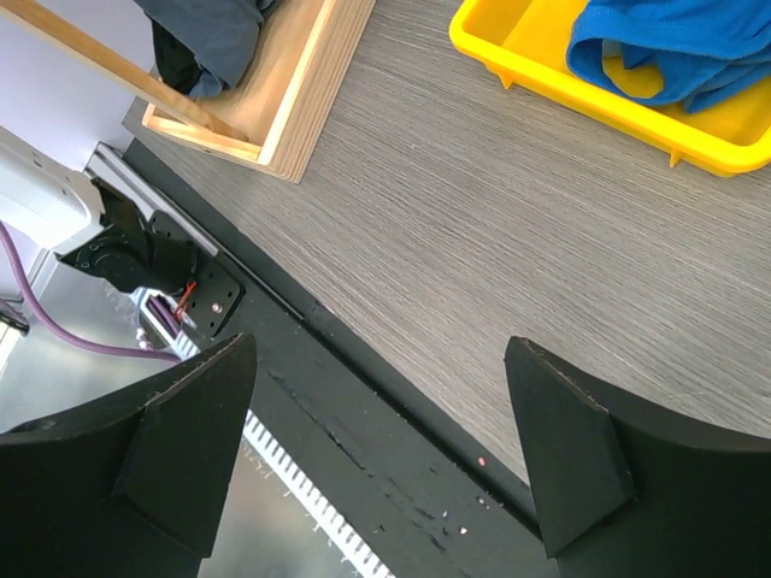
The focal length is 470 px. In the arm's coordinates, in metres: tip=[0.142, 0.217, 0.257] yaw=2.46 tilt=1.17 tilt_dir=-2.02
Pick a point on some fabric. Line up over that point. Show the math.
Fabric: pixel (707, 47)
Spot straight below the gripper: (538, 379)
Error right in the picture ≈ 0.127 m
Error up in the picture ≈ 0.188 m
Picture right, in the arm's axes = (cos(yaw), sin(yaw)) = (cos(2.46), sin(2.46)) = (-0.777, 0.630)
Picture up, in the arm's axes = (-sin(yaw), cos(yaw)) = (-0.630, -0.777)
Move = error right × picture right + error up × picture up = 0.127 × (-0.777, 0.630) + 0.188 × (-0.630, -0.777) = (-0.217, -0.066) m
Goal = tip + move = (0.142, 0.217) + (-0.217, -0.066) = (-0.075, 0.151) m
Length of the move = √((-0.217)² + (-0.066)²) = 0.227 m
Lined up to begin with (within 0.02 m)? 0.227 ≥ 0.02, so no
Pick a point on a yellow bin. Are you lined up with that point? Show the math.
Yellow bin: pixel (521, 36)
Spot straight below the gripper: (538, 379)
Error right in the picture ≈ 0.009 m (as if seen from straight overhead; perspective puts the point's pixel left of the landing spot)
Error up in the picture ≈ 0.296 m
Picture right, in the arm's axes = (cos(yaw), sin(yaw)) = (cos(2.46), sin(2.46)) = (-0.777, 0.630)
Picture up, in the arm's axes = (-sin(yaw), cos(yaw)) = (-0.630, -0.777)
Move = error right × picture right + error up × picture up = 0.009 × (-0.777, 0.630) + 0.296 × (-0.630, -0.777) = (-0.193, -0.224) m
Goal = tip + move = (0.142, 0.217) + (-0.193, -0.224) = (-0.051, -0.007) m
Length of the move = √((-0.193)² + (-0.224)²) = 0.296 m
Lined up (within 0.02 m)? 0.296 ≥ 0.02, so no
